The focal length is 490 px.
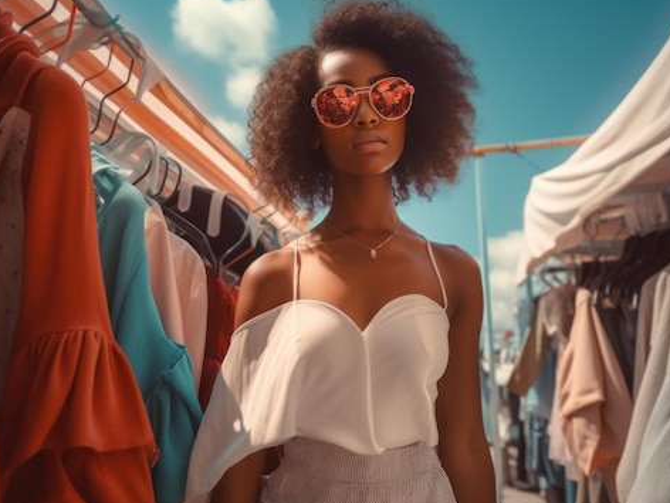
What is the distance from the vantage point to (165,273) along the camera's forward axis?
0.88m

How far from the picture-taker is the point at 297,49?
104cm

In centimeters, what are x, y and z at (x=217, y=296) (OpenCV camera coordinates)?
(-29, 11, 119)

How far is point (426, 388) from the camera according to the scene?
0.80 metres

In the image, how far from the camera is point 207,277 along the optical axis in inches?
46.6

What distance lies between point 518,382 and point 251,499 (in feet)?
7.67

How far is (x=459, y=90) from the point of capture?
3.66 ft

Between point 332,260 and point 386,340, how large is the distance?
7.0 inches

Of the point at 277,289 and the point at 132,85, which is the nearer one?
the point at 277,289

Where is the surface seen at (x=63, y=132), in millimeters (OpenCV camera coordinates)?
(-309, -135, 547)

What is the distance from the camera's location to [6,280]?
22.7 inches

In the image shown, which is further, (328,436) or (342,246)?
(342,246)

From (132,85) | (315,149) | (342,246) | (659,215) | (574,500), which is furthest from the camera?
(574,500)

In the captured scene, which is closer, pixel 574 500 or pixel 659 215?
pixel 659 215

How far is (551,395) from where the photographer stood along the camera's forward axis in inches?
111

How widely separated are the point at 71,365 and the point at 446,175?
35.1 inches

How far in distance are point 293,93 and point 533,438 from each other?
306cm

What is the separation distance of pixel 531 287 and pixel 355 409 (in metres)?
2.75

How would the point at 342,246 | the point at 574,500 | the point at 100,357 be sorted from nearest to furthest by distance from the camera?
the point at 100,357 → the point at 342,246 → the point at 574,500

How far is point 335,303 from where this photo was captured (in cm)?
82

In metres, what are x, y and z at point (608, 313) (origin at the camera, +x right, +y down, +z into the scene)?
(1.11, 0.25, 2.05)

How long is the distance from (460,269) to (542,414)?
229cm

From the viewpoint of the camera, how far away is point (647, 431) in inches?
47.8
